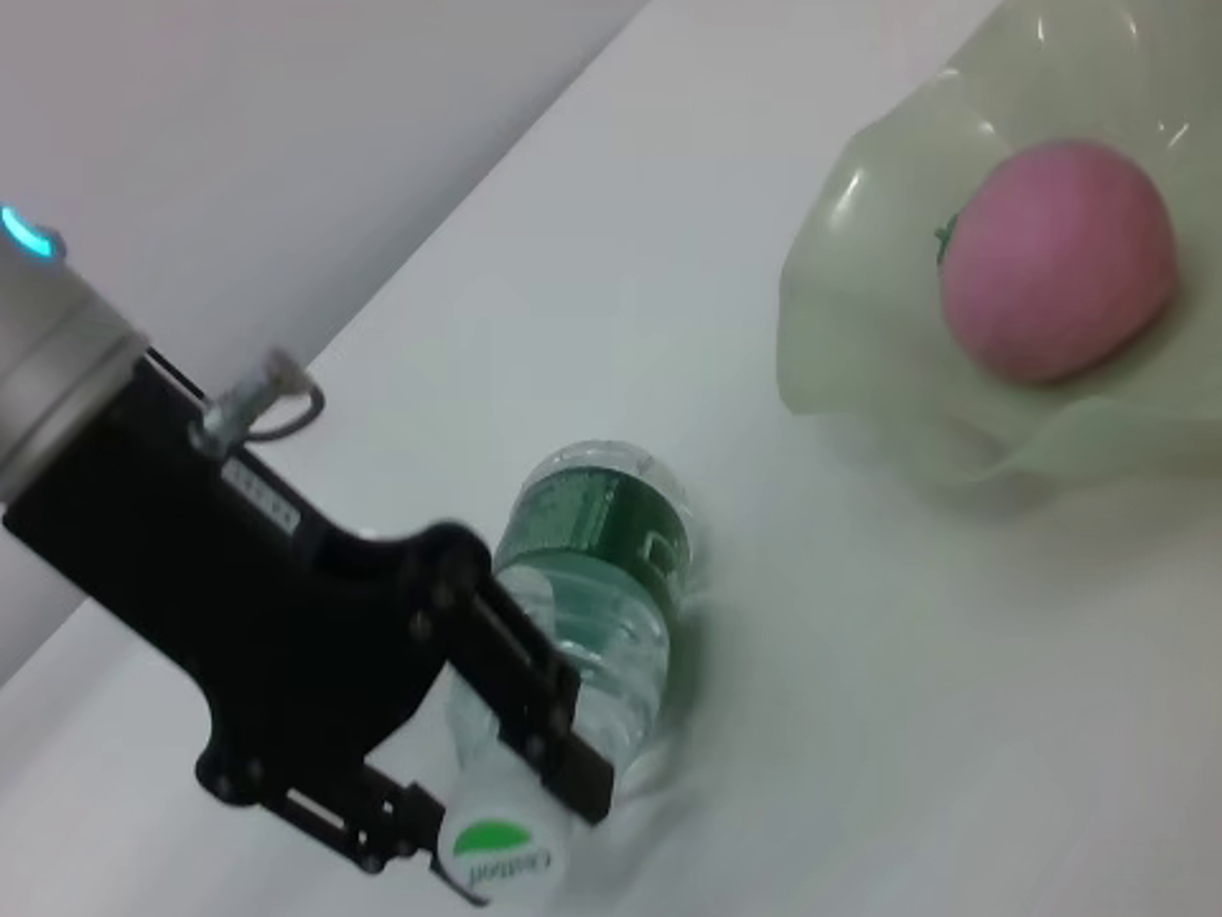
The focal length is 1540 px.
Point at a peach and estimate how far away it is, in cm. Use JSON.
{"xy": [1057, 261], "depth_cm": 41.7}
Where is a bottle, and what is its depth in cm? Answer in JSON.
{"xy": [607, 592], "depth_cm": 43.3}
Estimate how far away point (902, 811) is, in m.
0.395
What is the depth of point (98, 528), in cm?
32.6
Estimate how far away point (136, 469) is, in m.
0.322
